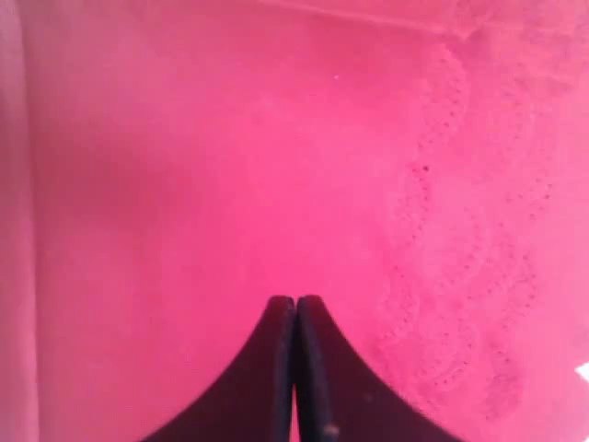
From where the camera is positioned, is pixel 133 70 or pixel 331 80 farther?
pixel 133 70

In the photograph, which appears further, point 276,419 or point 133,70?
point 133,70

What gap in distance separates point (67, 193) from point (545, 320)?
18.5 centimetres

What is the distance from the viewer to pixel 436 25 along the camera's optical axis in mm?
132

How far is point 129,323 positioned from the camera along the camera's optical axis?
0.651ft

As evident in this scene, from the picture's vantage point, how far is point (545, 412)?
0.504ft

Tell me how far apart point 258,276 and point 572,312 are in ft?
0.345

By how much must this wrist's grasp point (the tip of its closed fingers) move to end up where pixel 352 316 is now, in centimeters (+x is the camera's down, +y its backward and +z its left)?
(0.8, -4.6, -2.0)

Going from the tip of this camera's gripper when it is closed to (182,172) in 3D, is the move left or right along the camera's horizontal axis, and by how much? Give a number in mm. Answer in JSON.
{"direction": "left", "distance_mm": 43}

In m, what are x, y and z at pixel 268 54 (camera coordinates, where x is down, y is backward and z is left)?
(-0.049, -0.152, 0.008)

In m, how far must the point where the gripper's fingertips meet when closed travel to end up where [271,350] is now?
0.033

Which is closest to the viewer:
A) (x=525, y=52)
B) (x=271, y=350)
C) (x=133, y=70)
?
(x=271, y=350)

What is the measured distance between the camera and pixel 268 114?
0.156 metres

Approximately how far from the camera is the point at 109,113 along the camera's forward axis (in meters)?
0.176

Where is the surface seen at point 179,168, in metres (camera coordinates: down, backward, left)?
(-0.013, -0.172, 0.043)

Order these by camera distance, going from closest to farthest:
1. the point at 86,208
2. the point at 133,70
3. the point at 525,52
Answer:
the point at 525,52, the point at 133,70, the point at 86,208

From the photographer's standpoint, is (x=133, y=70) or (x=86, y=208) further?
(x=86, y=208)

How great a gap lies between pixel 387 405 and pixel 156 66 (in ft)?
0.459

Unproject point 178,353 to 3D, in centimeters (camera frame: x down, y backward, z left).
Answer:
(6.4, -19.5, 4.9)

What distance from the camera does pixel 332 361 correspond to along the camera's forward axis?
0.084 m

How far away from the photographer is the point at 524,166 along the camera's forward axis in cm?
13.5

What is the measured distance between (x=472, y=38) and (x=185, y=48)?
0.308ft

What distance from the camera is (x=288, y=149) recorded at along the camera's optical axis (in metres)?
0.157

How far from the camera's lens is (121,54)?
169 millimetres

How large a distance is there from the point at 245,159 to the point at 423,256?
70 millimetres

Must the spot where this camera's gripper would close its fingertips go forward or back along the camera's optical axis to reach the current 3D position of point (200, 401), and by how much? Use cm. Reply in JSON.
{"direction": "back", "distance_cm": 4.9}
